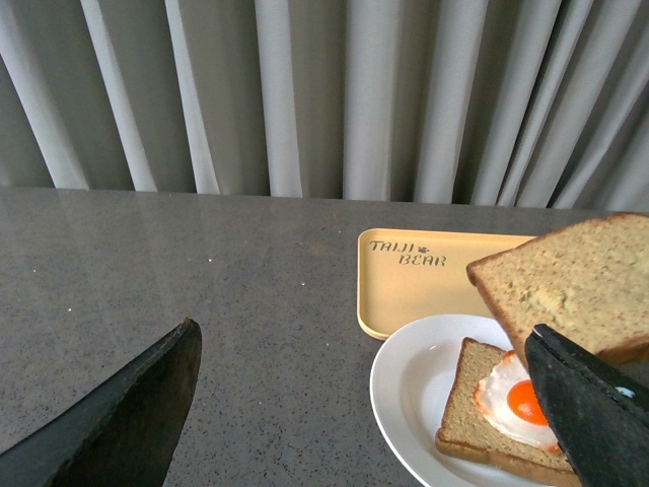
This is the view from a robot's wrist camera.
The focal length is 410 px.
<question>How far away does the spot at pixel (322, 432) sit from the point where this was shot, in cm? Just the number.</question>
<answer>33.9</answer>
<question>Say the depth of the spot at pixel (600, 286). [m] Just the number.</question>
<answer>0.276</answer>
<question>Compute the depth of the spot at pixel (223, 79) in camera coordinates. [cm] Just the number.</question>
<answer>61.6</answer>
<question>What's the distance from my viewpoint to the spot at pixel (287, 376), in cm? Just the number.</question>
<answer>38.8</answer>
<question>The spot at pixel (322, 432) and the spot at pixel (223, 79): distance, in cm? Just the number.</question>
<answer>52.0</answer>
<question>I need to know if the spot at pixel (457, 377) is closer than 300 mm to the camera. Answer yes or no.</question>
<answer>No.</answer>
